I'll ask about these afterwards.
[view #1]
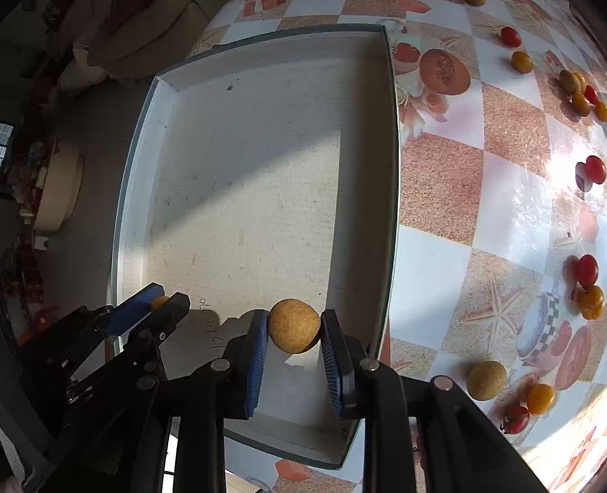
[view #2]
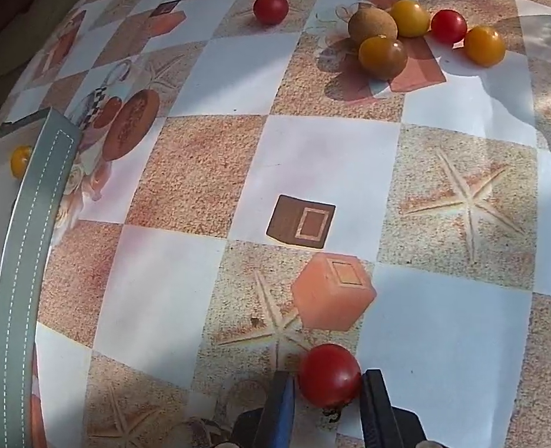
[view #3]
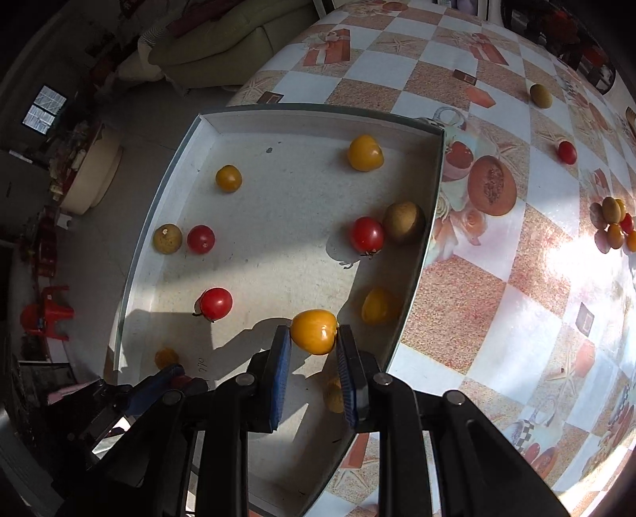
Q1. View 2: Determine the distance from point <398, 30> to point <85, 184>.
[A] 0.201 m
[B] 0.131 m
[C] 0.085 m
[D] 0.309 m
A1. [A] 0.201 m

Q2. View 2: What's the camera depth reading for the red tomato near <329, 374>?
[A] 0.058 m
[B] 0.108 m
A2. [B] 0.108 m

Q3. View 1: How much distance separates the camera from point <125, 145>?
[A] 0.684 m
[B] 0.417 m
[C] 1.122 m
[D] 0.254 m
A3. [C] 1.122 m

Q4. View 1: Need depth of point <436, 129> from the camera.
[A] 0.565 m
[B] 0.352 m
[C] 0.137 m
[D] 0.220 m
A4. [C] 0.137 m

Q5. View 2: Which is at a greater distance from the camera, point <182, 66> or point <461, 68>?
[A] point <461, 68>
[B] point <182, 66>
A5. [B] point <182, 66>

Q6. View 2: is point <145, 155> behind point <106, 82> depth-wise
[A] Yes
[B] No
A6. [B] No

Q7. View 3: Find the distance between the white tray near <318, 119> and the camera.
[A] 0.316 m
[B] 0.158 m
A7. [B] 0.158 m

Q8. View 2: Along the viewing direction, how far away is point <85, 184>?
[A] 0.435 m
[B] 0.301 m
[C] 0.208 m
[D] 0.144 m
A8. [C] 0.208 m

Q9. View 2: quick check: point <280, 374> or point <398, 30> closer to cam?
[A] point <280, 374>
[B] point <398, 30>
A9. [A] point <280, 374>

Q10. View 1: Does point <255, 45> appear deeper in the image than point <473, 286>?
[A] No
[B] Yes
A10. [B] Yes

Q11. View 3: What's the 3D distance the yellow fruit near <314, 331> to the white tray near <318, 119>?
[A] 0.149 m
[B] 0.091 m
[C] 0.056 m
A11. [A] 0.149 m

